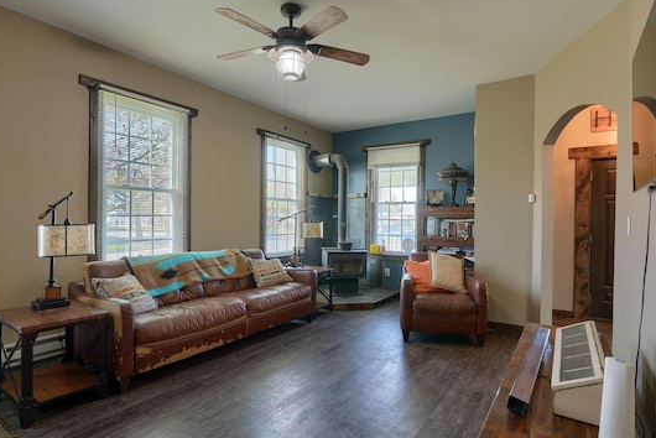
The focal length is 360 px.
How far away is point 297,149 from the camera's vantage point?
238 inches

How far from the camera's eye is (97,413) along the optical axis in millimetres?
2389

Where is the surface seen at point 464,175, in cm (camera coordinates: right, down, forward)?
(200, -64, 521)

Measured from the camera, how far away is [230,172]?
4.83m

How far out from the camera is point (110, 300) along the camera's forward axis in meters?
2.81

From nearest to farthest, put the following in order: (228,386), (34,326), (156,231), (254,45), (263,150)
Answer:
(34,326), (228,386), (254,45), (156,231), (263,150)

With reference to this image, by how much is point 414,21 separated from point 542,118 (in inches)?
70.7

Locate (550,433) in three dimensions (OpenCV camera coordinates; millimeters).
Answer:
(721, 696, 1155)

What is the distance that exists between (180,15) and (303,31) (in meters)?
1.15

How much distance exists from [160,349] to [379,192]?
14.3 ft

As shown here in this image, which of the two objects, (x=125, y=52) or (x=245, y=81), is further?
(x=245, y=81)

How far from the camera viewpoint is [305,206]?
6.13 metres

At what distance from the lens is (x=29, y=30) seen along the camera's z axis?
10.1 feet

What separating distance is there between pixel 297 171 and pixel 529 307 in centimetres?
386

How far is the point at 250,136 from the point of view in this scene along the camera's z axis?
16.8 ft

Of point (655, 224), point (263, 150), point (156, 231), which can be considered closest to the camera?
point (655, 224)

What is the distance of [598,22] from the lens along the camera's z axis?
114 inches

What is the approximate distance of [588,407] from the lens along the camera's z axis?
1.19m

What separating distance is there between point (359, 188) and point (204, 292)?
3.46 m

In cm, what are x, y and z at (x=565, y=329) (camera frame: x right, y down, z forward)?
(125, 58, 187)

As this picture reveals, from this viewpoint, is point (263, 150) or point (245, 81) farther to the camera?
point (263, 150)

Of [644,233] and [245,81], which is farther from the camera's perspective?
[245,81]

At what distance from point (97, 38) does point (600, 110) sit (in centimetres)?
557
